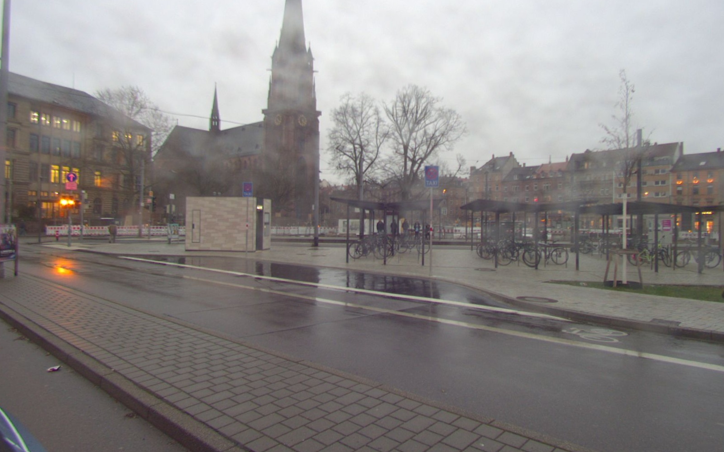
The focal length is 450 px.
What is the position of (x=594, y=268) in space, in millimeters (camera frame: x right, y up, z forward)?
(9197, -1620, 17706)

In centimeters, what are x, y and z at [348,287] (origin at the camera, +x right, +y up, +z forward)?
(-51, -233, 1789)

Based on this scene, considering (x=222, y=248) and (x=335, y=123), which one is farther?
(x=335, y=123)

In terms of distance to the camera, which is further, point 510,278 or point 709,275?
point 709,275

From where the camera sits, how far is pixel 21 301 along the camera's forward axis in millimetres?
7763

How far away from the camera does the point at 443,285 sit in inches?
451

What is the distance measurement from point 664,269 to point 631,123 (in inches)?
314

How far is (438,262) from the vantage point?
19.6 meters

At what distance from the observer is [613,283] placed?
1224cm

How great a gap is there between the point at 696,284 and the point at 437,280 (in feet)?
27.4

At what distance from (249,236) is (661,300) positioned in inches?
728

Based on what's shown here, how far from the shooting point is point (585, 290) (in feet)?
36.7

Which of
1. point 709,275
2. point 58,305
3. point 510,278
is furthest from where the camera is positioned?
point 709,275

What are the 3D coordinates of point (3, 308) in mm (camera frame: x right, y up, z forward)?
(-5587, -1243, 7258)

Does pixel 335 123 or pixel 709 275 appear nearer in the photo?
pixel 709 275

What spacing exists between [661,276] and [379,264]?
9.99 m

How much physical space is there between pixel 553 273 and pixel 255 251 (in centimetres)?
1461

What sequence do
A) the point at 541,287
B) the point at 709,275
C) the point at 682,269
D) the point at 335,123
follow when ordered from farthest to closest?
the point at 335,123 > the point at 682,269 > the point at 709,275 > the point at 541,287

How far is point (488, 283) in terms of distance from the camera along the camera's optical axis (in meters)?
11.9

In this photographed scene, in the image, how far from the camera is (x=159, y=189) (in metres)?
64.9

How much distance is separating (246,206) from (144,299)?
22353 mm

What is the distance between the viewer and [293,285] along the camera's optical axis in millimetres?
11576

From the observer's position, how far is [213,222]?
2366cm
